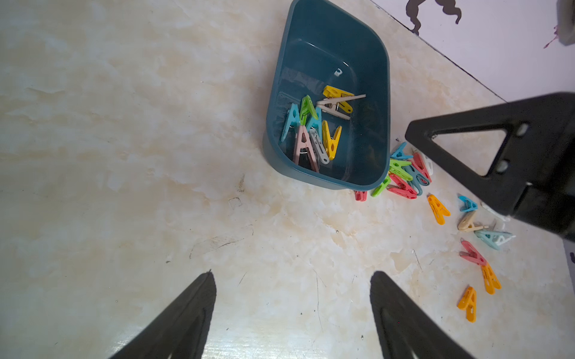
* **the dark teal storage box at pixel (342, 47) distance (gripper tips):** 351mm
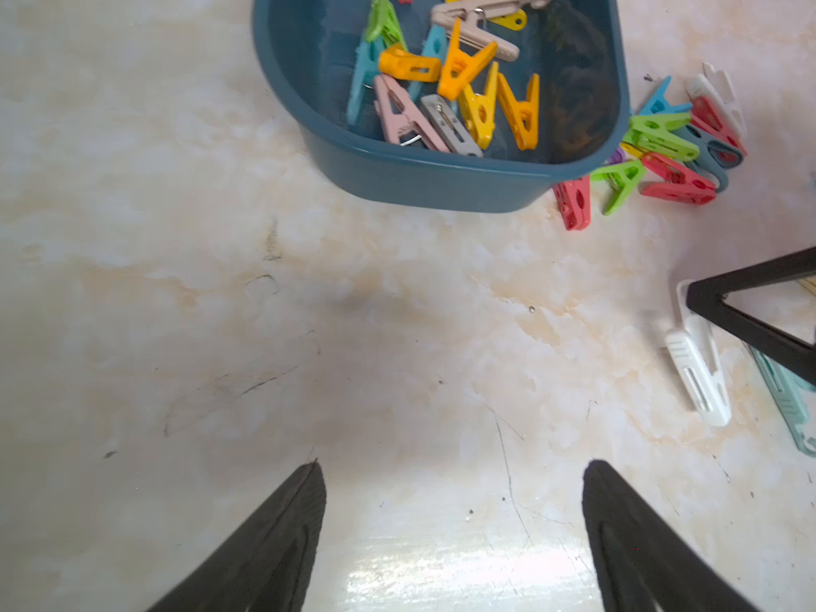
* **the white clothespin at pixel (697, 378) distance (gripper tips):** 184mm
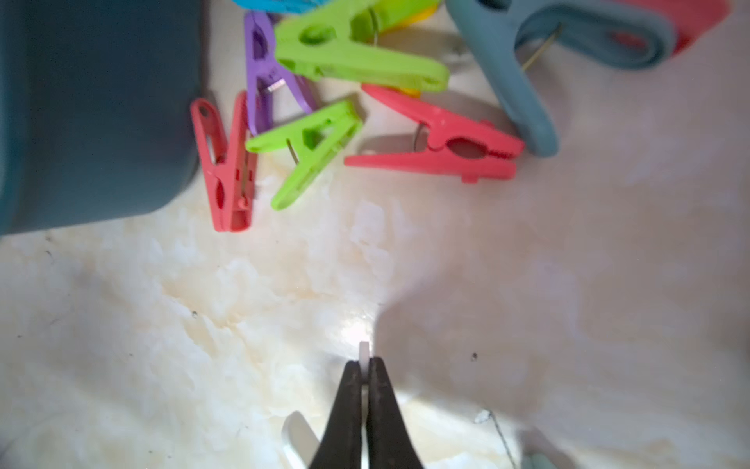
* **the loose clothespins at pixel (316, 151) distance (gripper tips):** 81mm
